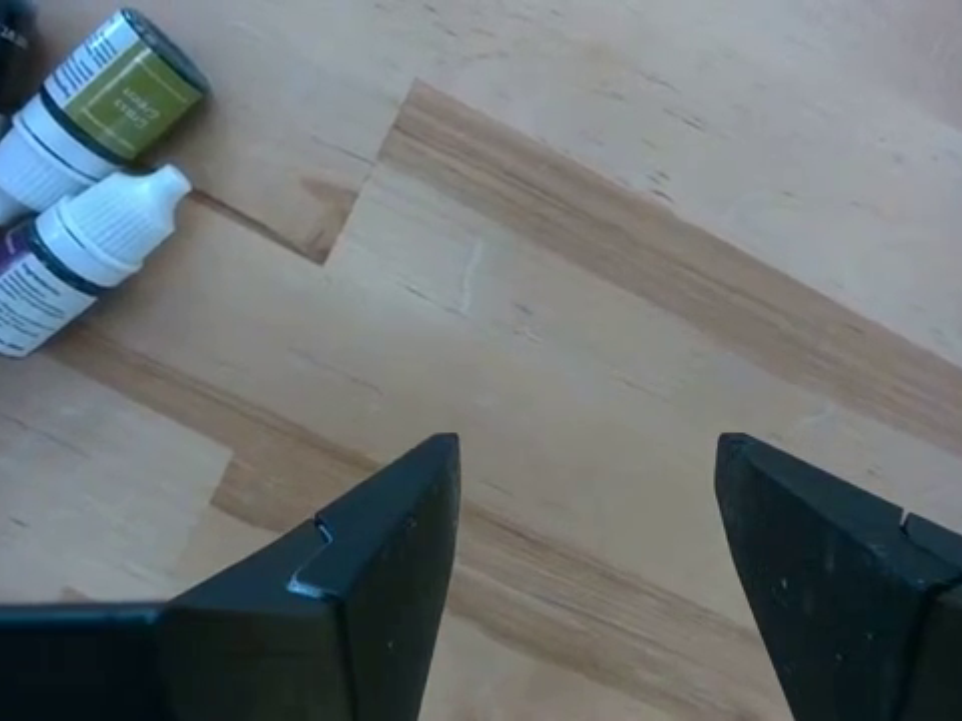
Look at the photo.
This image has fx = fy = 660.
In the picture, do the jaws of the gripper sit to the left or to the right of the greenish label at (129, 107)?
right
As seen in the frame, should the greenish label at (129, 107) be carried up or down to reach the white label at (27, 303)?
down
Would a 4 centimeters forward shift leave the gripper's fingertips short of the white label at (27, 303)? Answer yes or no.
no
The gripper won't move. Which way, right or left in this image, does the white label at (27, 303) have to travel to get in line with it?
right
